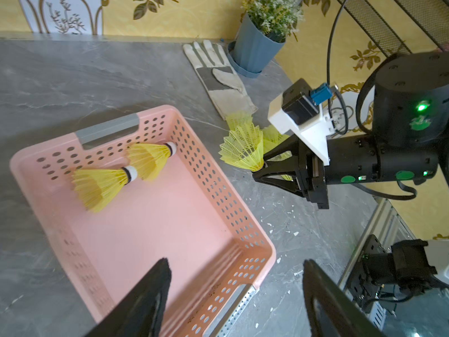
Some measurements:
To reach the pink perforated plastic storage box located at 183,218, which vertical direction in the picture must the neon yellow plastic shuttlecock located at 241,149 travel? Answer in JSON. Answer: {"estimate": "down"}
gripper close to the neon yellow plastic shuttlecock: should it move right or left to line up? Answer in JSON. Answer: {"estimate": "right"}
jaws left of the pink perforated plastic storage box located at 183,218? Answer in JSON. Answer: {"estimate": false}
